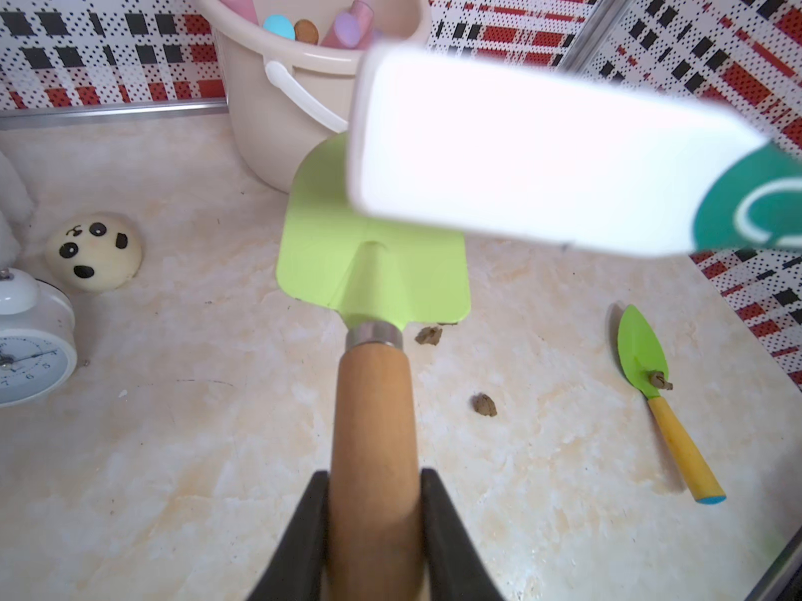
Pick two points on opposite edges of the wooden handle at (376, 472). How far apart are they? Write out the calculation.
Actual size ≈ 2.2 cm
Endpoints: (330, 472), (418, 472)
Apparent size = 418 - 330 = 88 px
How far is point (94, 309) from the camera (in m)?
0.311
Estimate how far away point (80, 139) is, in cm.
38.7
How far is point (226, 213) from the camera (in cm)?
38.8
